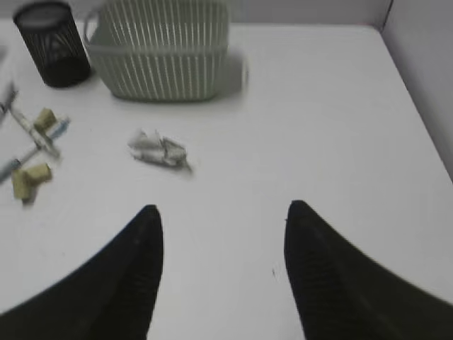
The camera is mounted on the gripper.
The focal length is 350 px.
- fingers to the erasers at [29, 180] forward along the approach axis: 28.6 cm
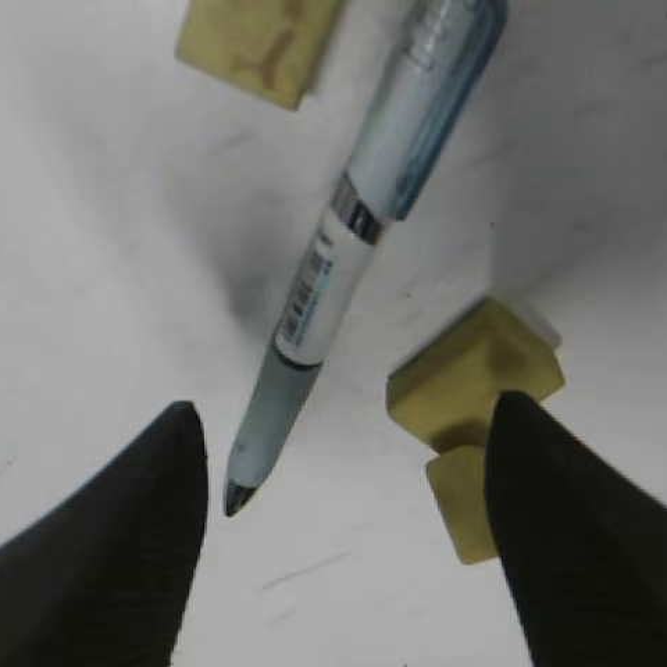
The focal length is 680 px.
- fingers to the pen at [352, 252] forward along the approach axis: 2.9 cm
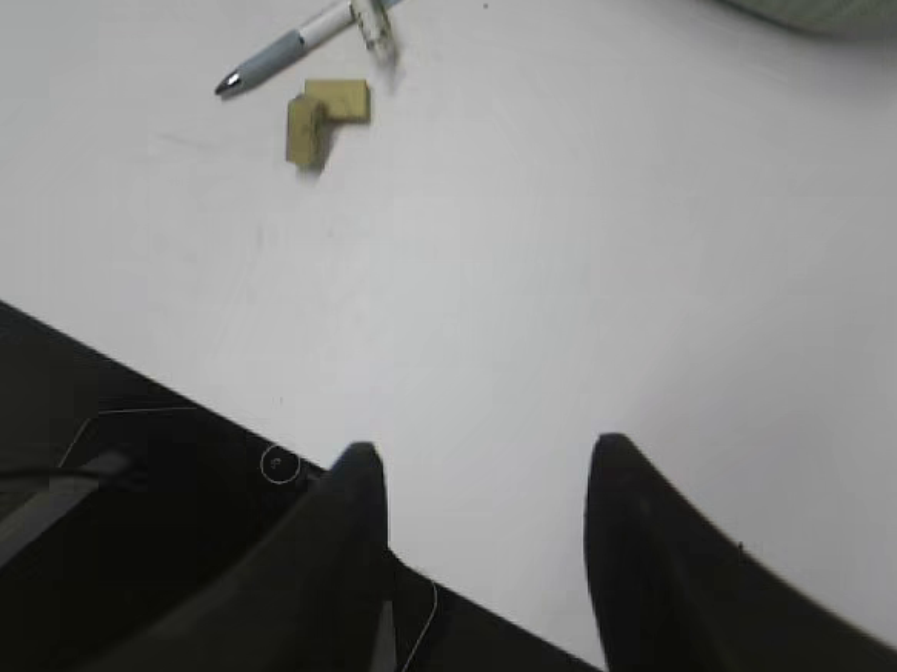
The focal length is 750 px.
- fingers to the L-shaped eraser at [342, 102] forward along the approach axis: 31.2 cm
